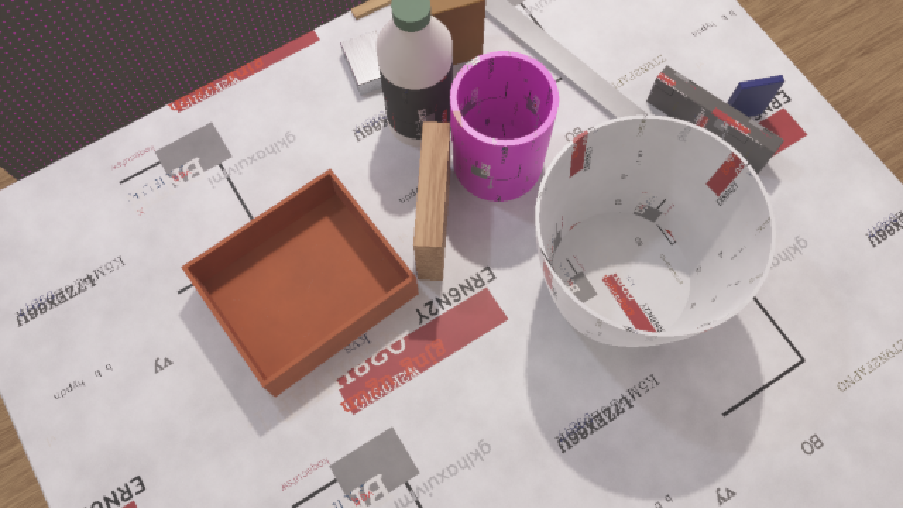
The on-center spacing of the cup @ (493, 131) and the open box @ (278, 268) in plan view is 8.3 inches.
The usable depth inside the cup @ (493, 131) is 4.3 inches.
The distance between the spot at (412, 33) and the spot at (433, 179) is 4.5 inches.
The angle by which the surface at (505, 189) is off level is 89°.
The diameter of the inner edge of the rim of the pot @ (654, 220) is 6.6 inches.
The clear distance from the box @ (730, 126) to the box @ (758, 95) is 0.3 inches.
